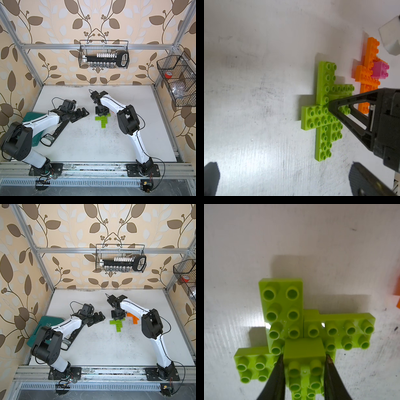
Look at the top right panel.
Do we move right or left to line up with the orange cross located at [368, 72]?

To center on the orange cross located at [368, 72], the arm must translate right.

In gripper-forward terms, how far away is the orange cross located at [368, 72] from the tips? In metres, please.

The axial distance from the jaws to the orange cross located at [368, 72] is 0.211 metres.

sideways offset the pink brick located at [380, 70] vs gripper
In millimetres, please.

Laterally, the pink brick located at [380, 70] lies away from the gripper tips by 204 millimetres right.

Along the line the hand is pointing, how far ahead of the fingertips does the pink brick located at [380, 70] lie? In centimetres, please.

The forward offset of the pink brick located at [380, 70] from the gripper's fingertips along the gripper's pointing direction is 21.3 centimetres.

